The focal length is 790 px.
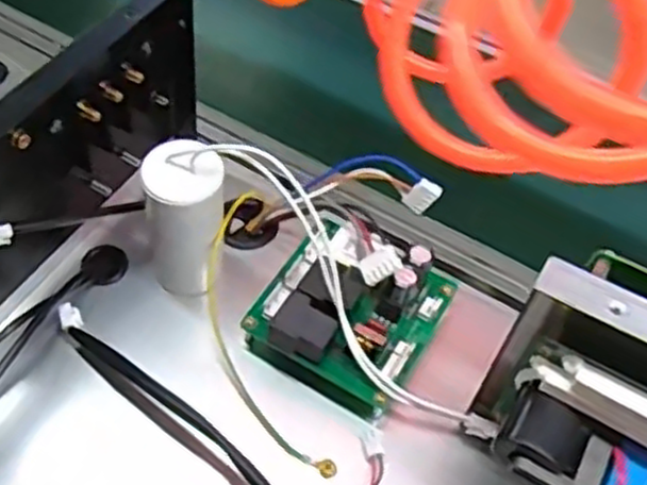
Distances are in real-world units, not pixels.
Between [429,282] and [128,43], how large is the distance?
0.22 meters

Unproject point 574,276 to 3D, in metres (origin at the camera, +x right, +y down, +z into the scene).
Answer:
(0.097, 0.013, 0.336)

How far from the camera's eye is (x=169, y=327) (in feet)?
1.67

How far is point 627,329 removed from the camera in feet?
1.09

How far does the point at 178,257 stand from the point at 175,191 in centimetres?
5.7

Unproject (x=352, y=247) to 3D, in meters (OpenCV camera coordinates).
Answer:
(0.015, 0.002, 0.460)

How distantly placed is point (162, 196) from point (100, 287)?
0.11 meters

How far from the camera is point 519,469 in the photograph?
1.189 feet

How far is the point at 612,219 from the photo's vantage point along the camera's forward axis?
0.98m

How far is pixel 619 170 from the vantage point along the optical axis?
0.21m

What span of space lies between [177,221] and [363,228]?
10.7 centimetres

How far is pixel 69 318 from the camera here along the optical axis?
0.44 metres

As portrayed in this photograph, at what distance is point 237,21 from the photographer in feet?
5.26

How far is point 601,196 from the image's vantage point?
98.5cm

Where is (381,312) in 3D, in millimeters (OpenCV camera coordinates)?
(30, 39, 459)

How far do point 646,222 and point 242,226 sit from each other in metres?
0.60

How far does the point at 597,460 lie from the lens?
36.5 cm

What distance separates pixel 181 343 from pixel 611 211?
63.2 cm
